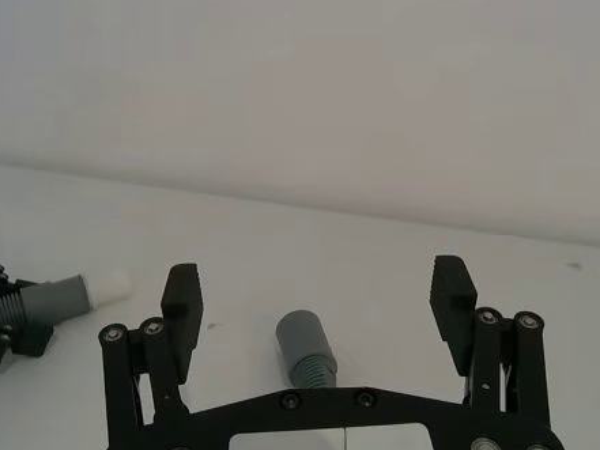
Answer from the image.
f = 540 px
(1) Tell me: the collar at pixel (306, 343) or point (215, 80), which is nearer the camera?
Solution: The collar at pixel (306, 343).
(2) Quick one: depth of point (49, 428)?
Solution: 26.7 centimeters.
(3) Kindly provide the distance between the collar at pixel (306, 343) and point (253, 26).
Solution: 22.6 centimeters.
(4) What distance separates point (210, 337) from point (4, 197)?
Solution: 24.0 centimeters.
(5) Let me know the depth of point (253, 26).
Solution: 37.4 centimeters.
